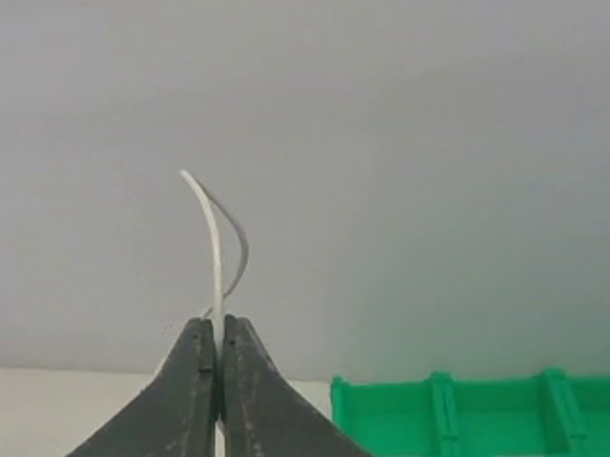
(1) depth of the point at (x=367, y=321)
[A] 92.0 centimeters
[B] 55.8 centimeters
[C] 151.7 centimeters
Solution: A
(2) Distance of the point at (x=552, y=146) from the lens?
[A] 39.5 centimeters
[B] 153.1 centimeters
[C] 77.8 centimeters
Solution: C
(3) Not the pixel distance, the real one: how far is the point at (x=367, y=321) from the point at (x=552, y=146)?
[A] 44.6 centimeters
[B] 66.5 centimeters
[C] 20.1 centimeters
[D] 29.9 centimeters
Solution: D
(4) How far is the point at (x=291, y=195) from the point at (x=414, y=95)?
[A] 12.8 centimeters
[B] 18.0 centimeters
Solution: B
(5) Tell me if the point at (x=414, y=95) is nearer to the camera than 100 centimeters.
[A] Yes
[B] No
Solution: A
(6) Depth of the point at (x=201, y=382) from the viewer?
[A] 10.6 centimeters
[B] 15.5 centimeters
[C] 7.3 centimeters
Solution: A
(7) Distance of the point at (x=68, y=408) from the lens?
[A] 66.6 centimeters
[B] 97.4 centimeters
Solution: B
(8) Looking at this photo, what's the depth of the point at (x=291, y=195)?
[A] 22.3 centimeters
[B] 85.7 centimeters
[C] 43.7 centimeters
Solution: B
